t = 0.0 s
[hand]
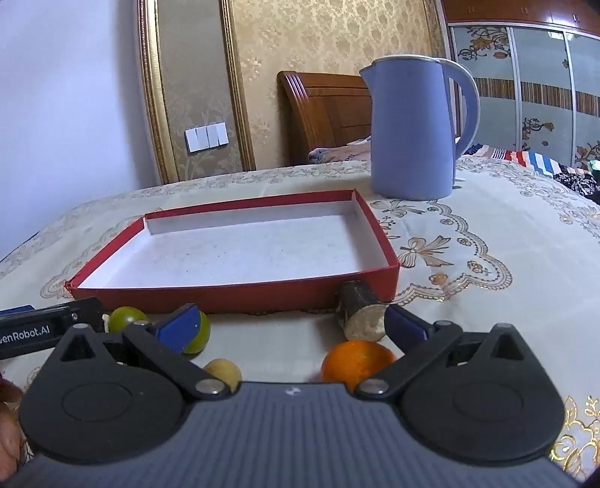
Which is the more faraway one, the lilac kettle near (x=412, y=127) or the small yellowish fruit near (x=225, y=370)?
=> lilac kettle
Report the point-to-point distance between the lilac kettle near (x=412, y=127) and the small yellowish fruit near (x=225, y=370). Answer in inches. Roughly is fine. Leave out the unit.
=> 16
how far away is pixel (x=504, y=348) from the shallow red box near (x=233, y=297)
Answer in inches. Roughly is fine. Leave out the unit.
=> 7
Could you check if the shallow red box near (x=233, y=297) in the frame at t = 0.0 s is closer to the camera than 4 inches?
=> No.
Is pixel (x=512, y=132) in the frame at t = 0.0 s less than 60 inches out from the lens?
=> No.
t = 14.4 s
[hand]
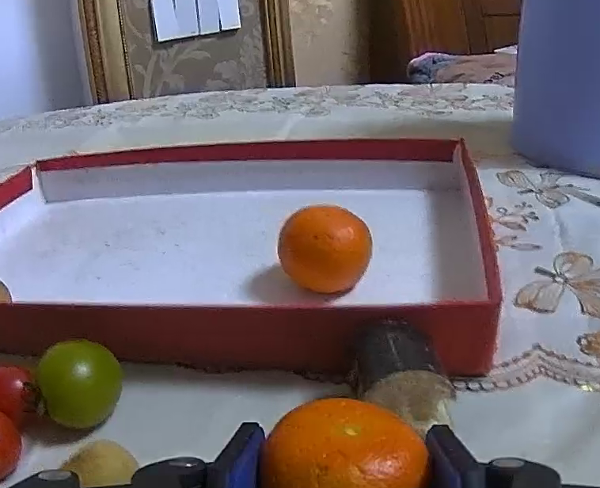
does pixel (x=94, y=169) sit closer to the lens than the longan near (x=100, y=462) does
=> No.
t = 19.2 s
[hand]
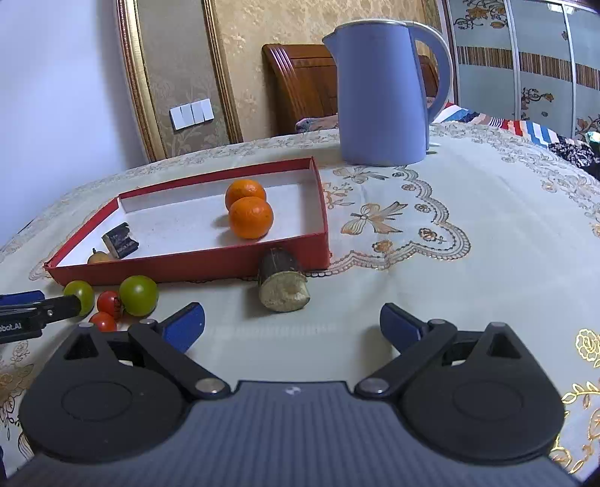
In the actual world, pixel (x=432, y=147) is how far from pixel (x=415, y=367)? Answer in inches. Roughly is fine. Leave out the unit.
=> 20
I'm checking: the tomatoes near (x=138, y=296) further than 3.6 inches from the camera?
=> Yes.
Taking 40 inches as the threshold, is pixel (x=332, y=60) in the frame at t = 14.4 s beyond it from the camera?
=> Yes.
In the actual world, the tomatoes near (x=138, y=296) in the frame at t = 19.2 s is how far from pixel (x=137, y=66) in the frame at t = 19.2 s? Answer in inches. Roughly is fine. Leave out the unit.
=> 39
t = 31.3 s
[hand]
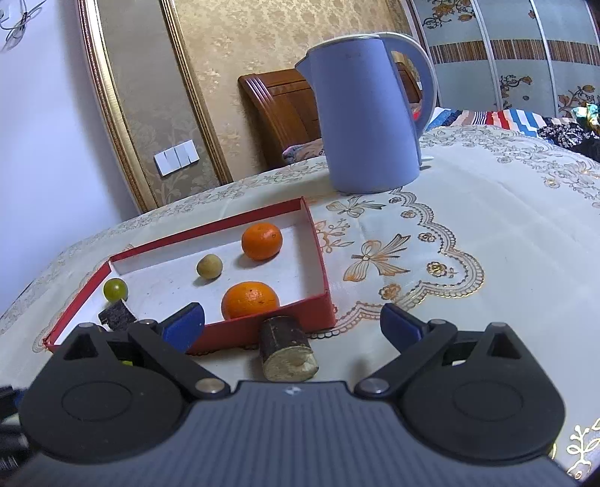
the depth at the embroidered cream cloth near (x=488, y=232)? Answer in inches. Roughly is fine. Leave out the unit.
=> 9
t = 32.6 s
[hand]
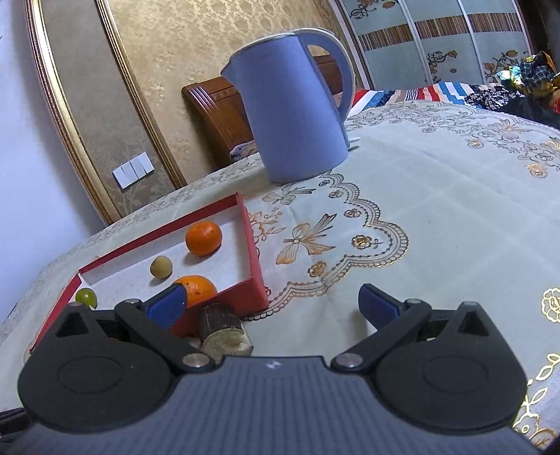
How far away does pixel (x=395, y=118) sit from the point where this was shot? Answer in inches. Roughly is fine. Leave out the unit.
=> 21
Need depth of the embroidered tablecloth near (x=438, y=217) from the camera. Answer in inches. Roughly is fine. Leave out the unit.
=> 8
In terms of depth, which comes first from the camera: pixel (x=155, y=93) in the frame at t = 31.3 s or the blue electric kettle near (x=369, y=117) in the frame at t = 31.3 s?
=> blue electric kettle near (x=369, y=117) in the frame at t = 31.3 s
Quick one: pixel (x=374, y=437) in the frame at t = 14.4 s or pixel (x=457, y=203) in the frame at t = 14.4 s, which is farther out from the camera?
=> pixel (x=457, y=203) in the frame at t = 14.4 s
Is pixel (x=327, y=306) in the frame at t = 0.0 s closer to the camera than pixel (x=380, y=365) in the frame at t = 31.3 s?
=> No.
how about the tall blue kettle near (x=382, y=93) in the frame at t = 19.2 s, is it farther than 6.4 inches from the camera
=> Yes.
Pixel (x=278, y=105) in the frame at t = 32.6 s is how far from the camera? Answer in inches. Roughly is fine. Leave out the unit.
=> 14
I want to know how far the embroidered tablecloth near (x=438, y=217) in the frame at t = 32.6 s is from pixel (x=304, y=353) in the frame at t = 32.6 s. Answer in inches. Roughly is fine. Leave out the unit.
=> 7
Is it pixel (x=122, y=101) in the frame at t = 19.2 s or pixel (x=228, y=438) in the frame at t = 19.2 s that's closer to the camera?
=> pixel (x=228, y=438) in the frame at t = 19.2 s
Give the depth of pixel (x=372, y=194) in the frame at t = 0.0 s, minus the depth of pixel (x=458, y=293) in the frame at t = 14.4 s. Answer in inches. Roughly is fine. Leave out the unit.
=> 7
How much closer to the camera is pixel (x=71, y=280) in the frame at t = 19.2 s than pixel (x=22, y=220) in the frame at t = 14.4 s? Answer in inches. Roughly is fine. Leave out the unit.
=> 7
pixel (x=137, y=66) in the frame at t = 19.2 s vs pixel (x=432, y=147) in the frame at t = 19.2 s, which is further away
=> pixel (x=137, y=66) in the frame at t = 19.2 s
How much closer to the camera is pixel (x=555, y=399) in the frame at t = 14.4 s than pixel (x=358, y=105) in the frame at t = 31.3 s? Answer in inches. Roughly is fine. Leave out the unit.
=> 6
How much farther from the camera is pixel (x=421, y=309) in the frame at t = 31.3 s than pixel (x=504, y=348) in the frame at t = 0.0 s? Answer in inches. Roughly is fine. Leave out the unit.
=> 5
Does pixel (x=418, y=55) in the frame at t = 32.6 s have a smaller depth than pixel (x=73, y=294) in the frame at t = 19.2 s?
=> No.
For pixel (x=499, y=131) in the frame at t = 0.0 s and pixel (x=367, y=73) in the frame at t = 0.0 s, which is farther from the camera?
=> pixel (x=499, y=131) in the frame at t = 0.0 s
